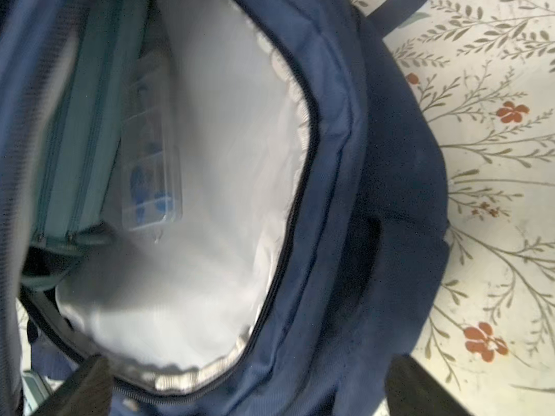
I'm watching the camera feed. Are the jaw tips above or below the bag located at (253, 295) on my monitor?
Below.
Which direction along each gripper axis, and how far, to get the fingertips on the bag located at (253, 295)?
Right: 0.1 in, down: 1.7 in, forward: 2.8 in.
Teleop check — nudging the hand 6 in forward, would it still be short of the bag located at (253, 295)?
No.
